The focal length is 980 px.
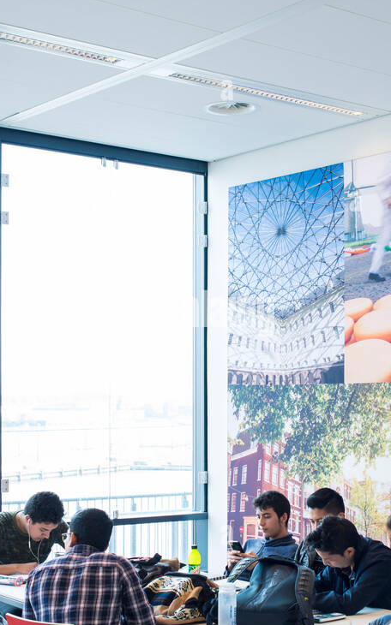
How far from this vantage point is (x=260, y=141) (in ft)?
22.6

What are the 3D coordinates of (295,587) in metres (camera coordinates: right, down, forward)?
(0.39, 1.09, 3.80)

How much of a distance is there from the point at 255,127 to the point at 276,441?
215 centimetres

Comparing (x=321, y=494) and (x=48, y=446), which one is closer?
(x=321, y=494)

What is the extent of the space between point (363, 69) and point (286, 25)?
79cm

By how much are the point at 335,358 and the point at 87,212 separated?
205 cm

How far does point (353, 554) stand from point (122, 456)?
2.99m

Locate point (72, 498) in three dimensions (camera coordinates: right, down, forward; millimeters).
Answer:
(-854, 1295, 6757)

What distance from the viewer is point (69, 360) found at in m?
6.87

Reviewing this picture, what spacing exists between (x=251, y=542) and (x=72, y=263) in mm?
2460

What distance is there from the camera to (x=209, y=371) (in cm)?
746

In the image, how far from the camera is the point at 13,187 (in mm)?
6624

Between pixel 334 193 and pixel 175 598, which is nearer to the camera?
pixel 175 598

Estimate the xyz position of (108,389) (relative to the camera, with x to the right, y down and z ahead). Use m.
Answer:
(-0.63, 0.56, 7.06)

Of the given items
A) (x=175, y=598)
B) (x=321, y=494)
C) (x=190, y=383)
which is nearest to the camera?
(x=175, y=598)

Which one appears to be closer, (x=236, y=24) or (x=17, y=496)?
(x=236, y=24)

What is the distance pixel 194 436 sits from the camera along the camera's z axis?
24.4 ft

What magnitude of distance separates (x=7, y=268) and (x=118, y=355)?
1074 millimetres

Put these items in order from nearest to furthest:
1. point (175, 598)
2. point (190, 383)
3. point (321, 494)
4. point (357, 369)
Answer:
point (175, 598) → point (321, 494) → point (357, 369) → point (190, 383)

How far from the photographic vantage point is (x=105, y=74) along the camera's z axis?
540 centimetres

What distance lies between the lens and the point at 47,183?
6.79 metres

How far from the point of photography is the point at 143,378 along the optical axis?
23.7 feet

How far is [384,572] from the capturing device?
430cm
